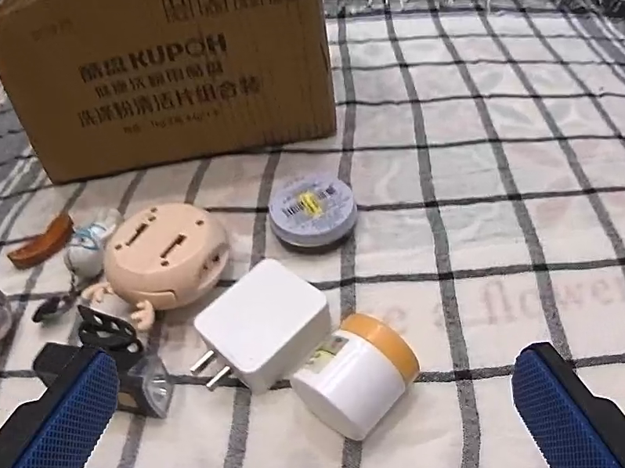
How wide does the hand have to open to take the grey round tin? -> 1.9 inches
Could you figure out which of the white square plug adapter and the checked cloth is farther away? -> the checked cloth
between the grey round tin and the yellow lid which is further from camera -> the grey round tin
Can you measure the white square plug adapter at pixel 265,326 to the checked cloth at pixel 551,171? -> 8.4 inches
